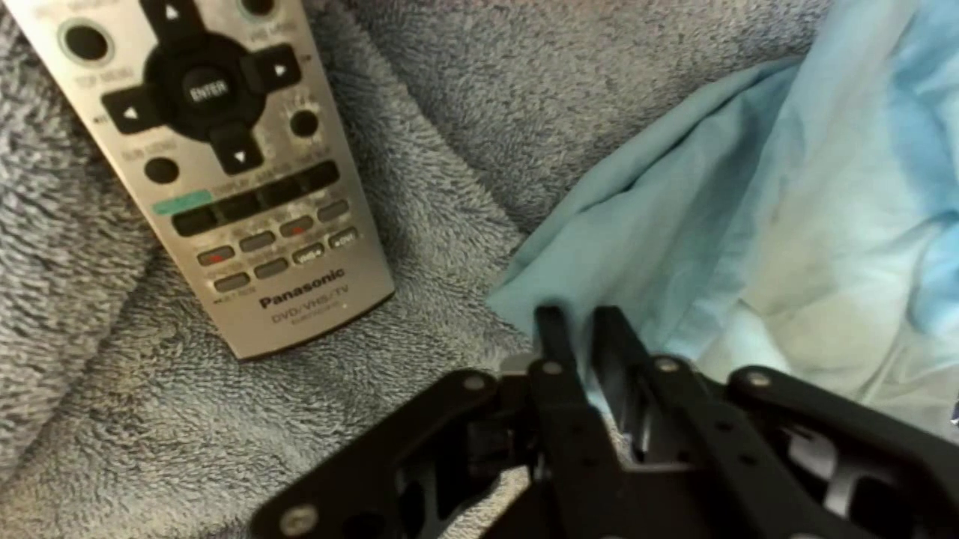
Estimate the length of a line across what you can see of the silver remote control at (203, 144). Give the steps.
True size ≈ 5.0 cm
Edge pixels: (129, 193), (323, 66)
Size in the image = sqrt((323 - 129)^2 + (193 - 66)^2) = 232 px
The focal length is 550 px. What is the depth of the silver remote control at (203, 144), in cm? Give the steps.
Depth = focal length * true size / size in the image = 550 * 5.0 / 232 = 11.9 cm
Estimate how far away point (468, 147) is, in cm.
18.1
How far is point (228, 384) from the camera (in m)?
0.16
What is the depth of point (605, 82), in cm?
19.9
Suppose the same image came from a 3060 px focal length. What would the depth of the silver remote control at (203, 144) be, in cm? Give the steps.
Depth = focal length * true size / size in the image = 3060 * 5.0 / 232 = 65.9 cm
